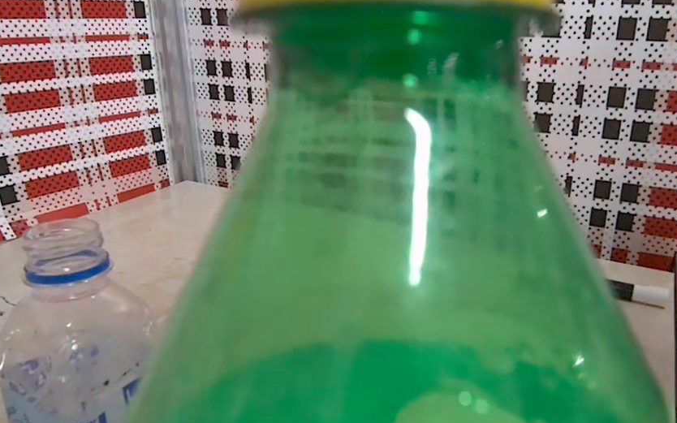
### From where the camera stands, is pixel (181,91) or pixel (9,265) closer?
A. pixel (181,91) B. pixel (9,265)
B

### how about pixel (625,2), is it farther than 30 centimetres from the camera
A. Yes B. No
A

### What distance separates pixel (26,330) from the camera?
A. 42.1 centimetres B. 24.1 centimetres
B

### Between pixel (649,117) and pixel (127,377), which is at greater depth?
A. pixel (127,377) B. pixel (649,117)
B

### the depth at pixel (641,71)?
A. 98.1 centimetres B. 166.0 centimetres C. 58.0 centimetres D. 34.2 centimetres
C

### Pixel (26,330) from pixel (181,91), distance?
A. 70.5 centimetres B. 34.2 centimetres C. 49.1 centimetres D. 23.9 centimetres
A

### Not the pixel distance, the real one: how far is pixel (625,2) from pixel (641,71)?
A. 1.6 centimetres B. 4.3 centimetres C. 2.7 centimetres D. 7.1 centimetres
D

